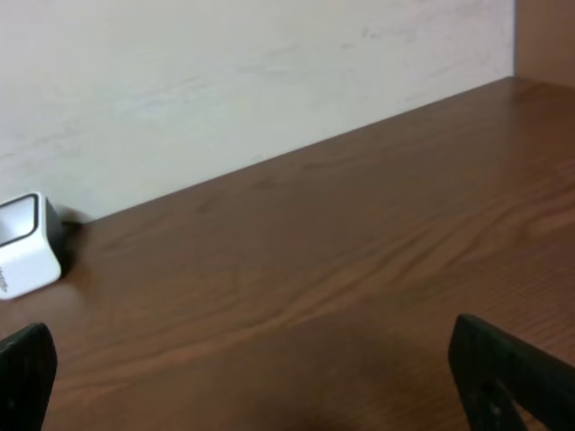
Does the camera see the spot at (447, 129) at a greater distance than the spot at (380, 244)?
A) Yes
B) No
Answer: A) Yes
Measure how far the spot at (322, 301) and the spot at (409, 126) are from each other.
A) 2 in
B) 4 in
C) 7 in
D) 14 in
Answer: D) 14 in
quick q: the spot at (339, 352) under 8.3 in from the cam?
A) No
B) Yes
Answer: A) No
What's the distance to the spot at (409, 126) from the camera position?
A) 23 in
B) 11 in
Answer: A) 23 in
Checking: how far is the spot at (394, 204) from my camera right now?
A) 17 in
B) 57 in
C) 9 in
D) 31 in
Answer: A) 17 in
